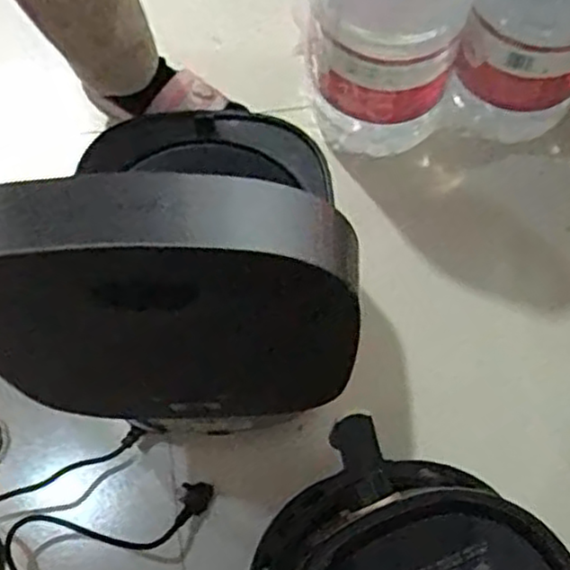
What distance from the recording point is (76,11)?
79.6 centimetres

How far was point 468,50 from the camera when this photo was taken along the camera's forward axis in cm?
86.4

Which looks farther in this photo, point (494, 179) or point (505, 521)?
point (494, 179)

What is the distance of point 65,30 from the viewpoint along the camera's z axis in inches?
31.88

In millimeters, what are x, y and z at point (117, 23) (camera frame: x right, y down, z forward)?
(-177, -273, 831)

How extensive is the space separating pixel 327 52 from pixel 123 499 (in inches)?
20.89

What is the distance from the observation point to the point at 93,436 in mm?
834

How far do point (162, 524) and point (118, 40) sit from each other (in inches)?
20.73

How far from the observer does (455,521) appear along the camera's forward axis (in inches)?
18.33

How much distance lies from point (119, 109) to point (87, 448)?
42.1cm

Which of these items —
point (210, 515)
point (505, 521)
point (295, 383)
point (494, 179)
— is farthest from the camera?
point (494, 179)

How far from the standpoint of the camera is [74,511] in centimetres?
76.2

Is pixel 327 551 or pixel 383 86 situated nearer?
pixel 327 551

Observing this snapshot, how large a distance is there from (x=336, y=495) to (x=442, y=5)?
0.496 metres

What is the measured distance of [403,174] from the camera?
930mm

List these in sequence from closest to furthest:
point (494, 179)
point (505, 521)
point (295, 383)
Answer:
point (505, 521)
point (295, 383)
point (494, 179)

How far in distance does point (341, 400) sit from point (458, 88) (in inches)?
16.07

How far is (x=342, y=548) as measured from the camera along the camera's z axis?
1.555 ft

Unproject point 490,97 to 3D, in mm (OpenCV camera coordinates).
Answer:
(239, -212, 860)

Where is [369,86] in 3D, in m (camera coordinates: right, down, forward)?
(0.092, -0.206, 0.798)

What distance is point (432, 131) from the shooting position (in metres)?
0.929

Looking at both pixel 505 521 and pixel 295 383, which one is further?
pixel 295 383

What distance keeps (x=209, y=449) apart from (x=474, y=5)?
544 mm
